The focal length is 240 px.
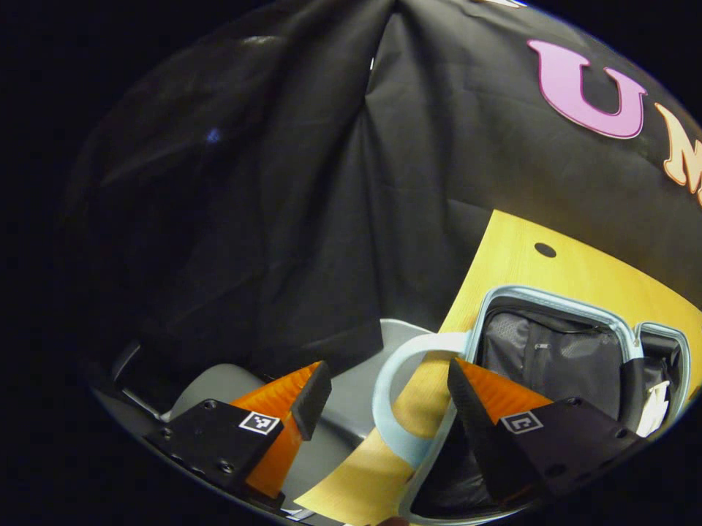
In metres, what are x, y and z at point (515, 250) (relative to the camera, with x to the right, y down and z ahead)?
(0.317, -0.029, 0.372)

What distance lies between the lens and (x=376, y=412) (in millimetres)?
135

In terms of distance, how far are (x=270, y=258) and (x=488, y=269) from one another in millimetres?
478

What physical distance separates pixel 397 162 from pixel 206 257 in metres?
0.534

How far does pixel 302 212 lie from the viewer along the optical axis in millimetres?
544

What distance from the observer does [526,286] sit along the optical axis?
0.201m

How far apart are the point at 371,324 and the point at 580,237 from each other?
0.793m

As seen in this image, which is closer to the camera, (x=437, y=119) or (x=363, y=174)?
(x=437, y=119)

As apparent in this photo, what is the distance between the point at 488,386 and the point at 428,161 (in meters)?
0.595

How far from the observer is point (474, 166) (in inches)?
18.52

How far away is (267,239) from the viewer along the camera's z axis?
0.522 m

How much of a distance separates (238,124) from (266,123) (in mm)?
60

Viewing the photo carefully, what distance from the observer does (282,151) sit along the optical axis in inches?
16.65

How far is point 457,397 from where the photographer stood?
99mm

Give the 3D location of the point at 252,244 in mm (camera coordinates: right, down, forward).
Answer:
(-226, -48, 500)

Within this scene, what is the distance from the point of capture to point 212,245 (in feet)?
1.392

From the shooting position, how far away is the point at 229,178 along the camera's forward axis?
0.379m

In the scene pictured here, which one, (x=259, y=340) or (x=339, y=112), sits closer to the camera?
(x=339, y=112)

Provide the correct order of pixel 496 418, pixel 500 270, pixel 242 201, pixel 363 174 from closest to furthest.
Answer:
pixel 496 418 → pixel 500 270 → pixel 242 201 → pixel 363 174

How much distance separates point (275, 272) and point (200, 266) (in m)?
0.204

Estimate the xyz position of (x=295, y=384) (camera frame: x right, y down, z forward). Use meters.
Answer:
(-0.033, 0.073, 0.108)

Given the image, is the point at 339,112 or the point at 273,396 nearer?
the point at 273,396

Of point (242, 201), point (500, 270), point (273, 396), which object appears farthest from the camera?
point (242, 201)
